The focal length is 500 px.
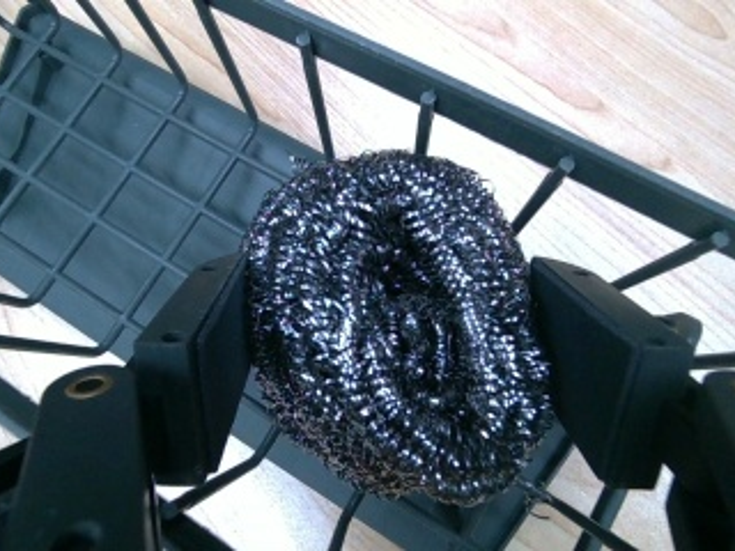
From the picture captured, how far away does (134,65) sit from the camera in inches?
7.10

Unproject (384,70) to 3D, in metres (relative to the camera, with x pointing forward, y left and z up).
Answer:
(0.098, -0.003, 0.040)

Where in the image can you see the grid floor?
(95,161)

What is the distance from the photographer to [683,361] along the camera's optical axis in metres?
0.069

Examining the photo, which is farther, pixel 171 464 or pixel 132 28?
pixel 132 28

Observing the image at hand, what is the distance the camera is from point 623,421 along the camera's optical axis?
0.235 ft

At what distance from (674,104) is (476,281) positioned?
16.6 cm

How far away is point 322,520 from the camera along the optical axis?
171 mm

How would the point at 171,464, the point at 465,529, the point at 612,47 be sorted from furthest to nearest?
the point at 612,47
the point at 465,529
the point at 171,464

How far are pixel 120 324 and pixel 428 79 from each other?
0.135 meters

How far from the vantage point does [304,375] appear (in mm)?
81

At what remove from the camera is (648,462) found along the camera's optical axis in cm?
7.4

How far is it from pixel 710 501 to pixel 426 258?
0.051m

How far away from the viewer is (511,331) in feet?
0.277

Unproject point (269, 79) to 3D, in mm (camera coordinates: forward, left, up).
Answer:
(207, 41, 82)

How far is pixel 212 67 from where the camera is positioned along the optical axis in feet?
0.684

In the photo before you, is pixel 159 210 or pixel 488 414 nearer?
pixel 488 414

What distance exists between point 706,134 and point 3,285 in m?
0.281
